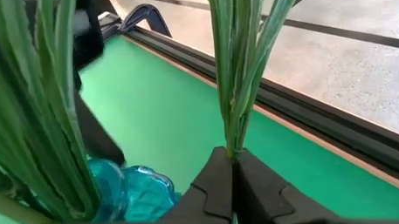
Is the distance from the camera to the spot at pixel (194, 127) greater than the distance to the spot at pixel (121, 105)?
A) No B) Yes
A)
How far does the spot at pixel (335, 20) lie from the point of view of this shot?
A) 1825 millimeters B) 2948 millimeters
A)
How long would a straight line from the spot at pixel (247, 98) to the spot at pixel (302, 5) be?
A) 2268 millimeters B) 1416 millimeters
A)
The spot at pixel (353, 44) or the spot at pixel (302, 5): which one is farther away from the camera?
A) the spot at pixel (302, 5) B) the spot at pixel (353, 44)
A)
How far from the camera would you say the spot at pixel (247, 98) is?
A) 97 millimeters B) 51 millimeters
A)
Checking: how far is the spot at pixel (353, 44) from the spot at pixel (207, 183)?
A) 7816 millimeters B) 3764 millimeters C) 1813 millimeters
C)
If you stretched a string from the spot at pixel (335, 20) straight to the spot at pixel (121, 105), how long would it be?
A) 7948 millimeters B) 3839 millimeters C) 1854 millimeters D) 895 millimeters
C)
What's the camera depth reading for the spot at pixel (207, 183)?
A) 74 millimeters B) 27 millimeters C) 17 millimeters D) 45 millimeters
A)
